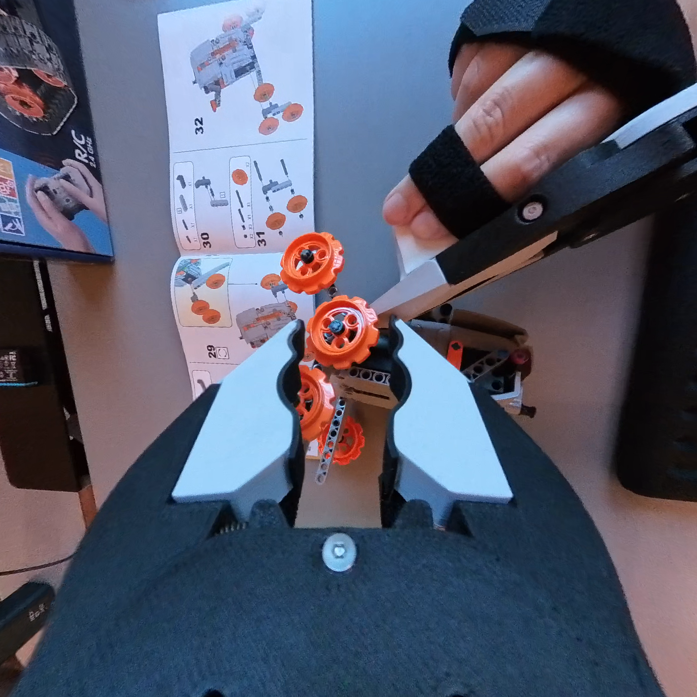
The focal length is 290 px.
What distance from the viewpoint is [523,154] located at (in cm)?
10.1

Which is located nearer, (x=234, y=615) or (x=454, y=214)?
(x=234, y=615)

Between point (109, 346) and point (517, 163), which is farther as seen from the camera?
point (109, 346)

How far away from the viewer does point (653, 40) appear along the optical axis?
8.3cm

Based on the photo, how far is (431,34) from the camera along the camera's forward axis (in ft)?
0.669

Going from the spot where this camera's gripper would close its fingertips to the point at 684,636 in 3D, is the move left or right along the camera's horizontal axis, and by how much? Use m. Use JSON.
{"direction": "right", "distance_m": 0.277}

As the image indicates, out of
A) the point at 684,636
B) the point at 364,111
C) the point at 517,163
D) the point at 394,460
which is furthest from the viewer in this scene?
the point at 684,636

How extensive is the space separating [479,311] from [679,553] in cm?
24.9

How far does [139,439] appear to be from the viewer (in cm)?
30.0

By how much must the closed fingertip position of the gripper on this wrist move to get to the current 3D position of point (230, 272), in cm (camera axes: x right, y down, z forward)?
(-9.8, -4.9, 9.0)

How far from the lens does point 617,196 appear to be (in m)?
0.091

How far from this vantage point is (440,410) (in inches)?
3.26

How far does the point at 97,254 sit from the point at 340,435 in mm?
262

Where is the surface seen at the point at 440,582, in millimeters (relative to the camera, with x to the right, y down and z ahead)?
(15, 37, 47)

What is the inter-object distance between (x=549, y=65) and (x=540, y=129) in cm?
1.8

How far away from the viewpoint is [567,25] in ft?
0.293

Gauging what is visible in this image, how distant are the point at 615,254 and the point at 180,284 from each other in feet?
1.095

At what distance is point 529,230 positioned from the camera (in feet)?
0.319

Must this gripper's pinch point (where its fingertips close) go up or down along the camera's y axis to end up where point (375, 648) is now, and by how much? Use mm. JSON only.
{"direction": "down", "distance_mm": 56}

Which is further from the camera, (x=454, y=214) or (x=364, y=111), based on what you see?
(x=364, y=111)

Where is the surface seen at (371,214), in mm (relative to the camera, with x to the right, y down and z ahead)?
(18, -106, 230)

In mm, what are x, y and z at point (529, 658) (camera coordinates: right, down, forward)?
(24, 42, 39)

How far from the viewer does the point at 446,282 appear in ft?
0.403

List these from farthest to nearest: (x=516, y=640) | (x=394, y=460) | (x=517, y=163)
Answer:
(x=517, y=163) → (x=394, y=460) → (x=516, y=640)

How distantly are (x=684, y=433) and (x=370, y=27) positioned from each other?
0.358 metres

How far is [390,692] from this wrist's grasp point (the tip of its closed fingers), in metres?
0.130

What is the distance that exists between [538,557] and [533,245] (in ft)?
0.331
